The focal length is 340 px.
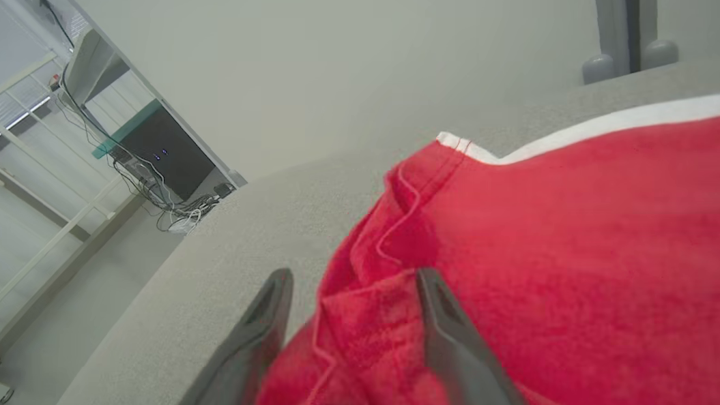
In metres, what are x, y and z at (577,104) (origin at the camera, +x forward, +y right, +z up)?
(0.255, 0.156, 0.070)

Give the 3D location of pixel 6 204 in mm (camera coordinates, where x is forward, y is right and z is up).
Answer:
(1994, -2229, -3)

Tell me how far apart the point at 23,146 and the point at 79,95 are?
1.074 m

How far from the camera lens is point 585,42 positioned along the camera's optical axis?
0.521m

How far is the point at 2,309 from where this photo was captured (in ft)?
6.023

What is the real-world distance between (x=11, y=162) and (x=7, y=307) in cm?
90.2

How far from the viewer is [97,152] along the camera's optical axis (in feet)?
5.338

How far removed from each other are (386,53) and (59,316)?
2.444 meters

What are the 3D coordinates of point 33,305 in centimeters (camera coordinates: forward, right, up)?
(199.5, -212.2, -65.4)

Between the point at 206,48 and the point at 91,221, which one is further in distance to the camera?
the point at 91,221

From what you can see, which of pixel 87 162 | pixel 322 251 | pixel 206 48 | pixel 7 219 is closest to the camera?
pixel 322 251

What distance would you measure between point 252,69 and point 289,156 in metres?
0.247

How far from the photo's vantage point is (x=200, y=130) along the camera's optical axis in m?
1.030

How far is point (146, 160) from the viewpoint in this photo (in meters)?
1.792

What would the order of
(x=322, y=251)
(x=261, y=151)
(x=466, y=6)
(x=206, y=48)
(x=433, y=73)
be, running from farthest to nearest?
(x=261, y=151) → (x=206, y=48) → (x=433, y=73) → (x=466, y=6) → (x=322, y=251)

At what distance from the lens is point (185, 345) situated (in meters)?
0.263

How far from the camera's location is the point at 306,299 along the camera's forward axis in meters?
0.221

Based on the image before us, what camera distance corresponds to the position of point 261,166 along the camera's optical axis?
41.06 inches

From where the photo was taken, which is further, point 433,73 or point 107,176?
point 107,176

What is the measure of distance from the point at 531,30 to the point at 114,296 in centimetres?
221.0

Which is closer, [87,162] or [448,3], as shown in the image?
[448,3]

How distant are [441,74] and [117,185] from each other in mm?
2609

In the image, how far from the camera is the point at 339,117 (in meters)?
0.797
